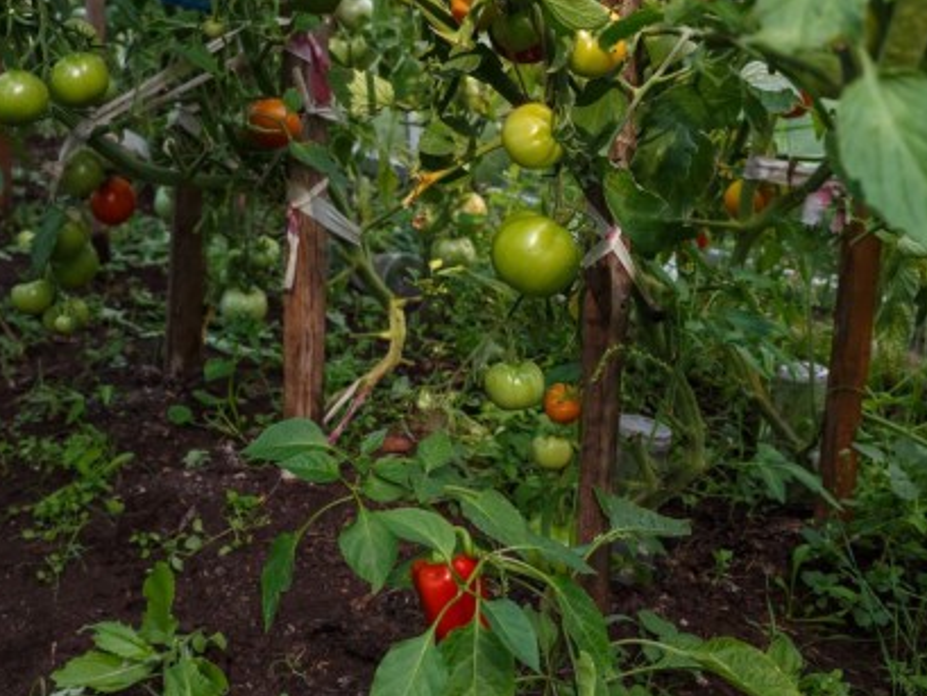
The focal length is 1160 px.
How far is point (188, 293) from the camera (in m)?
2.32
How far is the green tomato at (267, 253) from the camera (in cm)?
229.9
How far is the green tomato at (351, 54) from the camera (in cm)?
235.9
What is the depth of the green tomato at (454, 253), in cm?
234.6
